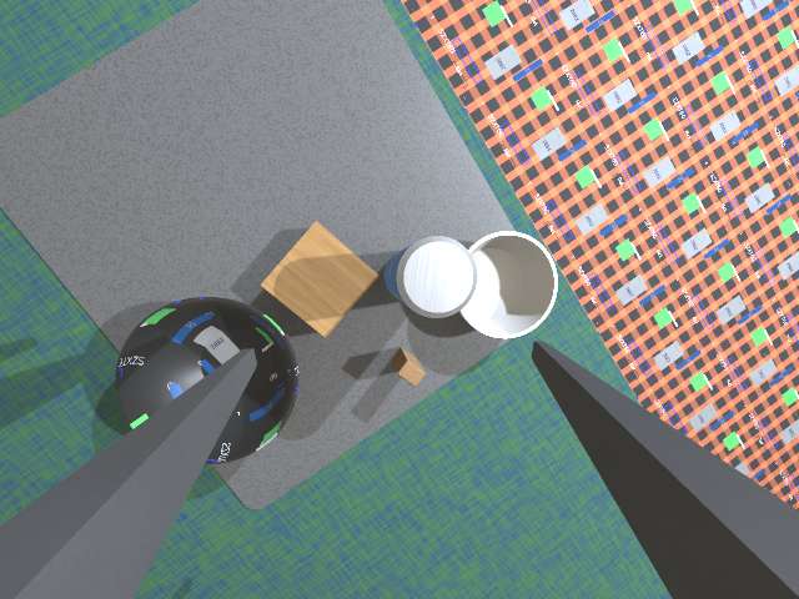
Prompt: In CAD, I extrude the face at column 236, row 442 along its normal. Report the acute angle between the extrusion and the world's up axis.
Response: 67 deg.

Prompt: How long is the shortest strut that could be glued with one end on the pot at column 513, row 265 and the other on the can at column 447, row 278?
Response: 10 millimetres.

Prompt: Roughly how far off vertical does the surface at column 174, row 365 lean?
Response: 41 deg.

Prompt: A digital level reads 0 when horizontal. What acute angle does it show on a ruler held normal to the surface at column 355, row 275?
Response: 90 deg.

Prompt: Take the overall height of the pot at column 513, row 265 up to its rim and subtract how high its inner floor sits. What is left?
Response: 40 millimetres.

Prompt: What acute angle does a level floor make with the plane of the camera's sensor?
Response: 8 deg.

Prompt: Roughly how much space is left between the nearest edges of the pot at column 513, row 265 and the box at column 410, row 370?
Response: 61 millimetres.

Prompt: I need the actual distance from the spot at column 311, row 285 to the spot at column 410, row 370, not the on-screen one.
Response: 117 millimetres.

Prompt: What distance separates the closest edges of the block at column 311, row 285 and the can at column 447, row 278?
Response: 6 millimetres.

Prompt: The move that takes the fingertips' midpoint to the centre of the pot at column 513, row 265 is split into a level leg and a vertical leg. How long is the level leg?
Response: 124 millimetres.

